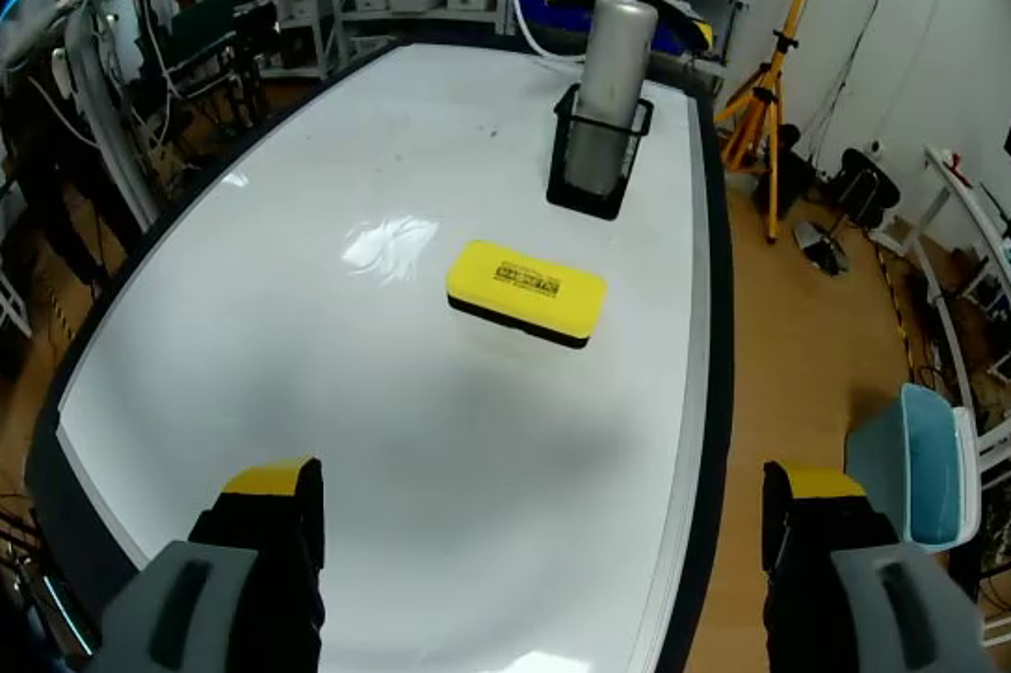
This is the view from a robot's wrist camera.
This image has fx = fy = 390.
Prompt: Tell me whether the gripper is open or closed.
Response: It is open.

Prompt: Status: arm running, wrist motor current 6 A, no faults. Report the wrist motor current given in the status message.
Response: The wrist motor current is 6 A.

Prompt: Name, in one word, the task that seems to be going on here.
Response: Grasping

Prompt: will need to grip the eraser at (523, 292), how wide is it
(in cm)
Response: Around 5.2 cm.

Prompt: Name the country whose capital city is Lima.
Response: Peru

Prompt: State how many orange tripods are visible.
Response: There is one orange tripod.

